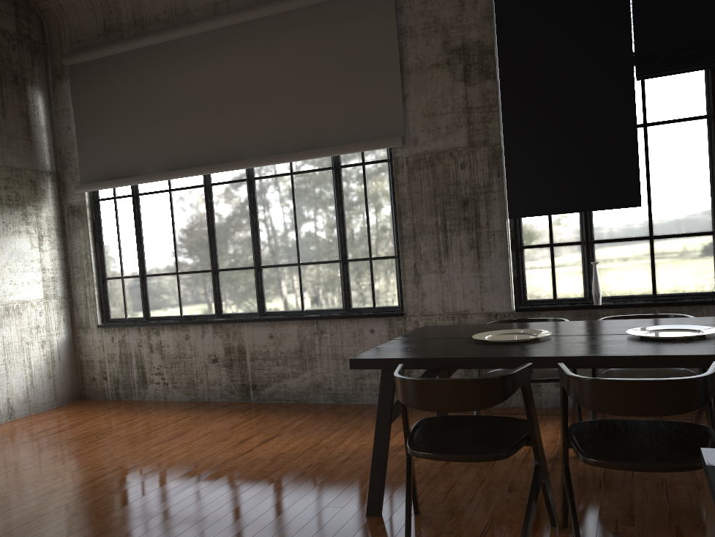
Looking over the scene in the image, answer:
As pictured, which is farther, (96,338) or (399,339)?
(96,338)

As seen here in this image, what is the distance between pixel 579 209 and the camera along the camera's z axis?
618 centimetres

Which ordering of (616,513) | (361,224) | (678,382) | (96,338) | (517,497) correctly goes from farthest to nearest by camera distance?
(96,338) → (361,224) → (517,497) → (616,513) → (678,382)

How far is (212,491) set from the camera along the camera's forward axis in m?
4.73

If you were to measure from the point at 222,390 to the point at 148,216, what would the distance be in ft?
7.90

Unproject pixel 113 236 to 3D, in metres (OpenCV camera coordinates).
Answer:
(-3.20, -0.41, 8.52)

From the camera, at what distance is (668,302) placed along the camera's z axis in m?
5.85

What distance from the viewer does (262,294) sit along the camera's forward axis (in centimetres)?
767

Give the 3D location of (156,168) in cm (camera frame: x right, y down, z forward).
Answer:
(-247, -122, 800)

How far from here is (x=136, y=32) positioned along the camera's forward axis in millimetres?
8077

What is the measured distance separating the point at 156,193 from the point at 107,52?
5.95 feet

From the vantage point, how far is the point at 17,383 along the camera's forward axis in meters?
7.85

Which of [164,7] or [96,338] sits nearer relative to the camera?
[164,7]

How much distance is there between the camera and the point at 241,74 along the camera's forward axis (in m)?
7.49

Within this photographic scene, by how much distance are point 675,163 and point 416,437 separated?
3.91 meters

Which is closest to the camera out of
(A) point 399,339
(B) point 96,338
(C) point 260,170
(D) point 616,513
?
(D) point 616,513

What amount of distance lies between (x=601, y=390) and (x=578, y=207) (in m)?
3.54

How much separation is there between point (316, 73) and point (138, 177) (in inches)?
102

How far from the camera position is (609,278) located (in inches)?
243

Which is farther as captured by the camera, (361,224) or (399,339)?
(361,224)

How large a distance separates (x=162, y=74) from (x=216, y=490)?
206 inches

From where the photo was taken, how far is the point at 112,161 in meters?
8.29

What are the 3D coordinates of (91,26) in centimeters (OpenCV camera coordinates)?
(-338, -307, 835)
